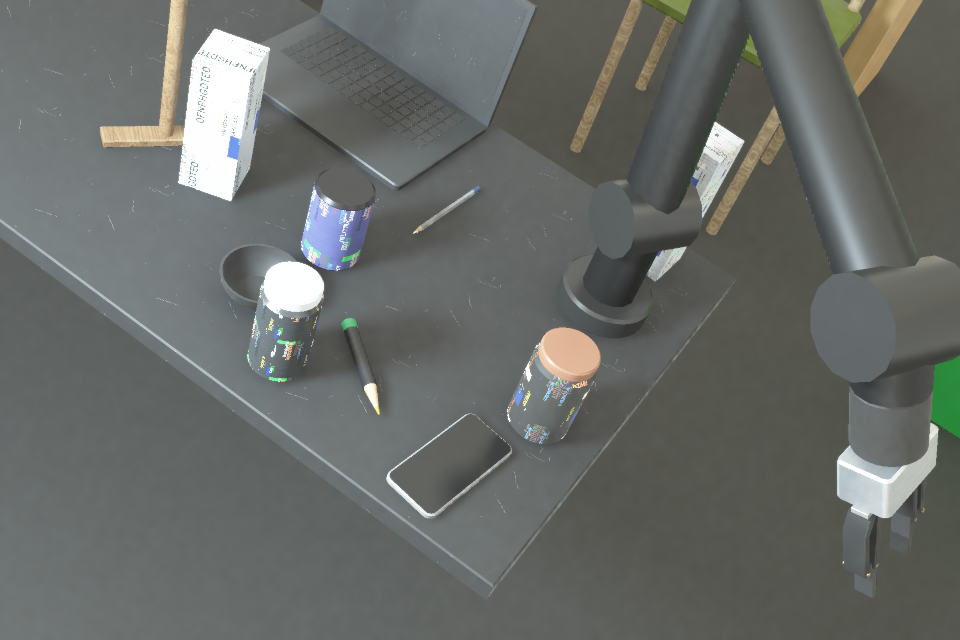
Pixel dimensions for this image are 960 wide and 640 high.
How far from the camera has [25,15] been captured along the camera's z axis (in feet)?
5.330

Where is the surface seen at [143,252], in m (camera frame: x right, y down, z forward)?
(-0.397, -0.080, 1.391)

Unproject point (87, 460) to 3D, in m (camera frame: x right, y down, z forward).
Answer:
(-0.635, 0.227, 1.908)

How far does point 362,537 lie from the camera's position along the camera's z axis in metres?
1.950

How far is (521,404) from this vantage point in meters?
1.328

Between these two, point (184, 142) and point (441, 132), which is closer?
point (184, 142)

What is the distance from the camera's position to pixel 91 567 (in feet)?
5.861

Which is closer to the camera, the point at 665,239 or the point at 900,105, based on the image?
the point at 665,239

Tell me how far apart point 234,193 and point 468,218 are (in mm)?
311

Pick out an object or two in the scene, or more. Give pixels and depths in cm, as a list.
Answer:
- phone [449, 465]: 129.1 cm
- box [222, 113]: 139.5 cm

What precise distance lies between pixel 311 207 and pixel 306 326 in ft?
0.687

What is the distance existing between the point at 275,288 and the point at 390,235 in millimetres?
322

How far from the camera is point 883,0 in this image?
282.7 centimetres

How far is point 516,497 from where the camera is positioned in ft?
4.253

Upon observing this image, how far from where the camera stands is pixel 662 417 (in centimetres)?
231.7

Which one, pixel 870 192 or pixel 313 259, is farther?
pixel 313 259

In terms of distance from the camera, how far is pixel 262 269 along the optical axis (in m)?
1.411

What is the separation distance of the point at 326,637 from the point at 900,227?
3.780ft
